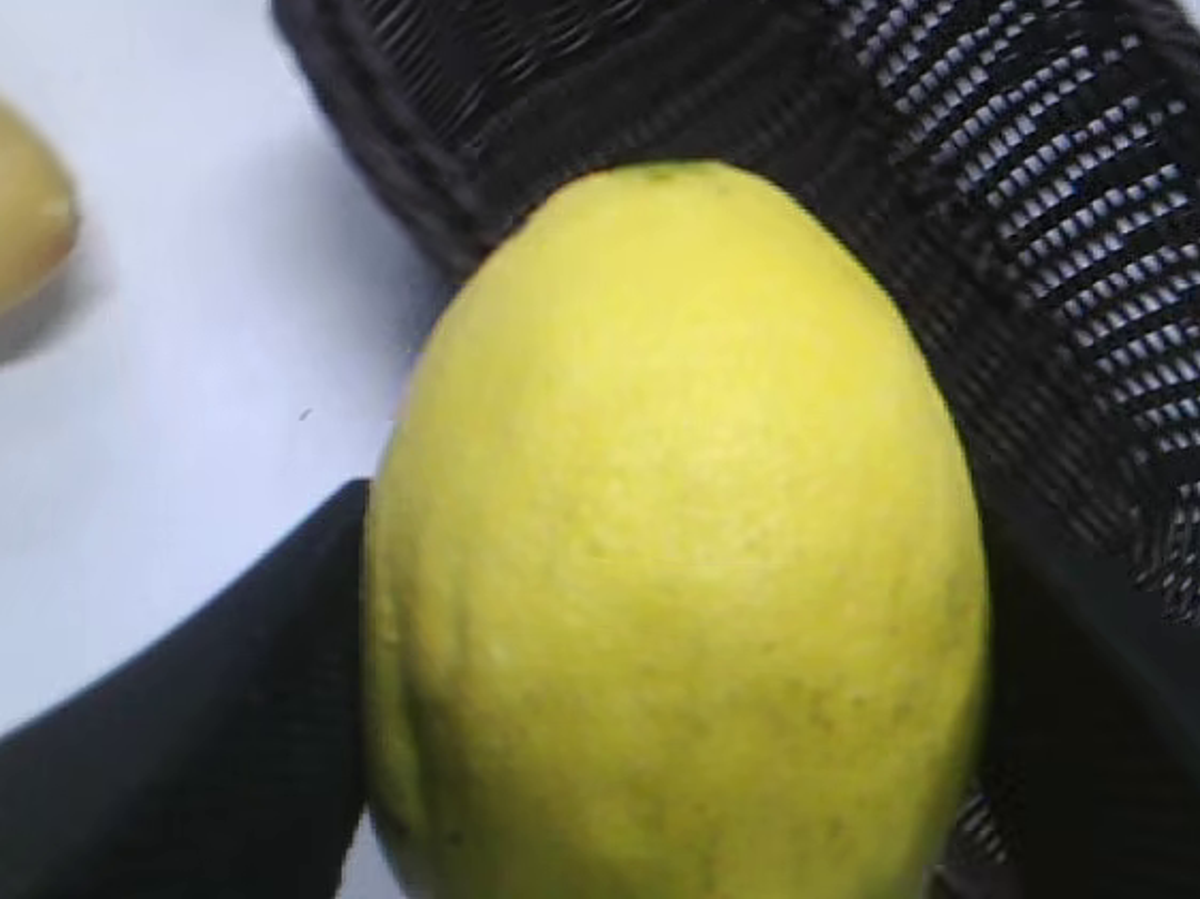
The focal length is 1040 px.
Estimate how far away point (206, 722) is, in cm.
7.5
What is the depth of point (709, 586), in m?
0.082
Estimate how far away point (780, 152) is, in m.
0.326
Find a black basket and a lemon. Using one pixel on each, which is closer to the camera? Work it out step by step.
Black basket: pixel (951, 56), depth ≈ 31.1 cm
Lemon: pixel (675, 594), depth ≈ 8.1 cm
Depths: 8.1 < 31.1
Answer: lemon
